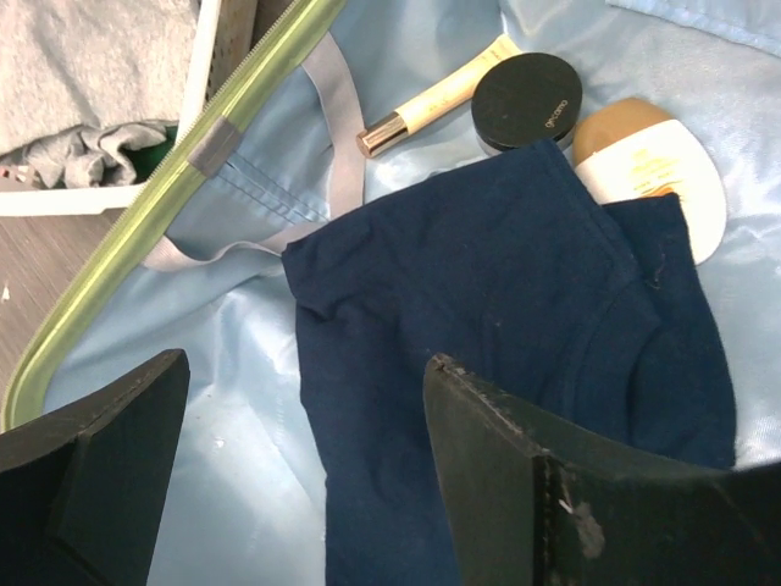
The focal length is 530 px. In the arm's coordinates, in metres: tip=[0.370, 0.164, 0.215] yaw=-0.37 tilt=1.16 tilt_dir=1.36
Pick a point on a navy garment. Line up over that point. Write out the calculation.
Navy garment: at (478, 269)
Going straight down, the gripper lands at: (406, 400)
Gap right in the picture ~ 0.046 m
Gap up in the picture ~ 0.070 m
Picture right, in the arm's axes = (cos(yaw), sin(yaw)) = (cos(-0.37), sin(-0.37)) = (0.932, -0.362)
Picture up, in the arm's axes = (-sin(yaw), cos(yaw)) = (0.362, 0.932)
Move = gap right * picture right + gap up * picture up = 0.046 * (0.932, -0.362) + 0.070 * (0.362, 0.932) = (0.068, 0.049) m
Target = tip + move = (0.370, 0.164) + (0.068, 0.049) = (0.438, 0.213) m
Length of the move = sqrt(0.068**2 + 0.049**2) = 0.084 m
Lined up already (within 0.02 m)? 0.084 >= 0.02, so no
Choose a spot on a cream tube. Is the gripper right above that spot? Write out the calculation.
Cream tube: at (442, 98)
Going straight down, the gripper lands at: (406, 400)
Gap right in the picture ~ 0.033 m
Gap up in the picture ~ 0.186 m
Picture right, in the arm's axes = (cos(yaw), sin(yaw)) = (cos(-0.37), sin(-0.37)) = (0.932, -0.362)
Picture up, in the arm's axes = (-sin(yaw), cos(yaw)) = (0.362, 0.932)
Move = gap right * picture right + gap up * picture up = 0.033 * (0.932, -0.362) + 0.186 * (0.362, 0.932) = (0.098, 0.161) m
Target = tip + move = (0.370, 0.164) + (0.098, 0.161) = (0.468, 0.325) m
Length of the move = sqrt(0.098**2 + 0.161**2) = 0.188 m
Lined up (within 0.02 m)? 0.188 >= 0.02, so no
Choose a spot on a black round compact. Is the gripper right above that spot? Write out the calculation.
Black round compact: at (529, 90)
Going straight down, the gripper lands at: (406, 400)
Gap right in the picture ~ 0.083 m
Gap up in the picture ~ 0.179 m
Picture right, in the arm's axes = (cos(yaw), sin(yaw)) = (cos(-0.37), sin(-0.37)) = (0.932, -0.362)
Picture up, in the arm's axes = (-sin(yaw), cos(yaw)) = (0.362, 0.932)
Move = gap right * picture right + gap up * picture up = 0.083 * (0.932, -0.362) + 0.179 * (0.362, 0.932) = (0.142, 0.137) m
Target = tip + move = (0.370, 0.164) + (0.142, 0.137) = (0.512, 0.301) m
Length of the move = sqrt(0.142**2 + 0.137**2) = 0.197 m
Lined up (within 0.02 m)? 0.197 >= 0.02, so no
